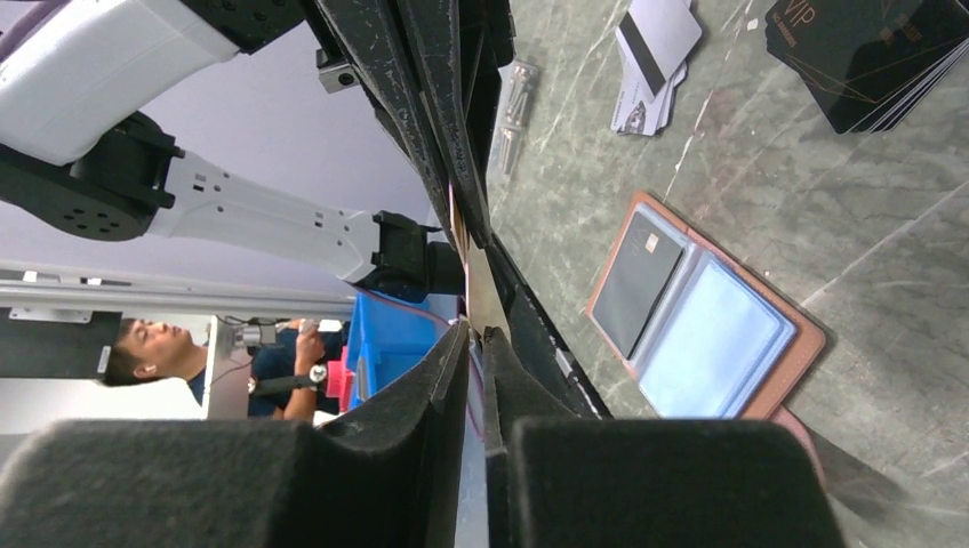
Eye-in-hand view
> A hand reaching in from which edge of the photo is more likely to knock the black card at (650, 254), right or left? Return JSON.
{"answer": "right"}
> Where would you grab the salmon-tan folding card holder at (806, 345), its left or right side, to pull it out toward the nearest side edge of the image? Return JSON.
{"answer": "right"}
